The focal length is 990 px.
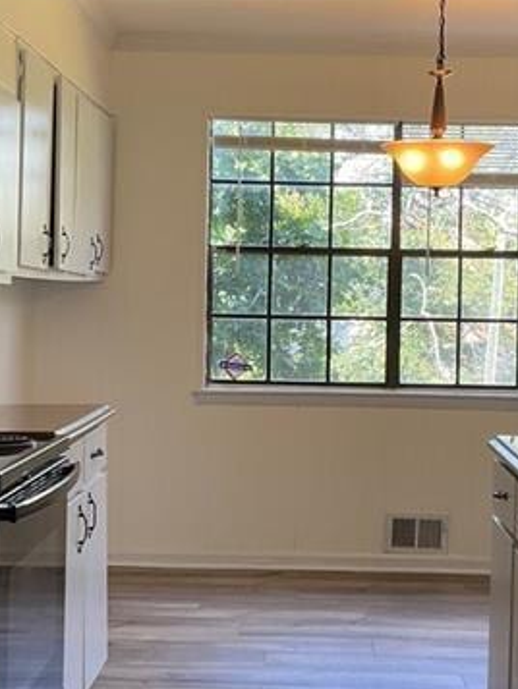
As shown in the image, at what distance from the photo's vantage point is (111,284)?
17.2 feet

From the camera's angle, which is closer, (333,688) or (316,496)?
(333,688)

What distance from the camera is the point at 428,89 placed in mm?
5128

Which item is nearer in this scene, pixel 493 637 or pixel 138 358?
pixel 493 637

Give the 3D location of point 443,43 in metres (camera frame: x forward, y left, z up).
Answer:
(4.94, -0.93, 1.51)

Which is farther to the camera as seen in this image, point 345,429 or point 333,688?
point 345,429

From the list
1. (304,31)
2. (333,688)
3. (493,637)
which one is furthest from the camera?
(304,31)

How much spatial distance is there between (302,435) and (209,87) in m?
1.89

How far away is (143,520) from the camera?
206 inches

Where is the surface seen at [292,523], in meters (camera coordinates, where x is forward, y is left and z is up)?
(5.20, -0.18, -0.95)

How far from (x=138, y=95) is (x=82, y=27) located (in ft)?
1.89

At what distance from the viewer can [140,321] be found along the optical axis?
5.23 metres

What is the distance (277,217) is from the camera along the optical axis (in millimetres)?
5295

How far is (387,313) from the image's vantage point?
17.3 ft

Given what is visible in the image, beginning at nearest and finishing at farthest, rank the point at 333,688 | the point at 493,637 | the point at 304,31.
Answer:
the point at 493,637, the point at 333,688, the point at 304,31

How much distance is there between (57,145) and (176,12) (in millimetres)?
1203

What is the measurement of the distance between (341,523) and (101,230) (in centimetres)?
195

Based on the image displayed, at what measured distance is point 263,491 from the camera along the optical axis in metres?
5.21

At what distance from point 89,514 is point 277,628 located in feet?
4.44

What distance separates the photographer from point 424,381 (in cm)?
526

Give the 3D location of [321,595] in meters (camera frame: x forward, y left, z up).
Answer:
(4.70, -0.30, -1.20)

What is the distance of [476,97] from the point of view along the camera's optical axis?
5107 millimetres

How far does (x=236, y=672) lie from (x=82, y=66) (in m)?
2.86
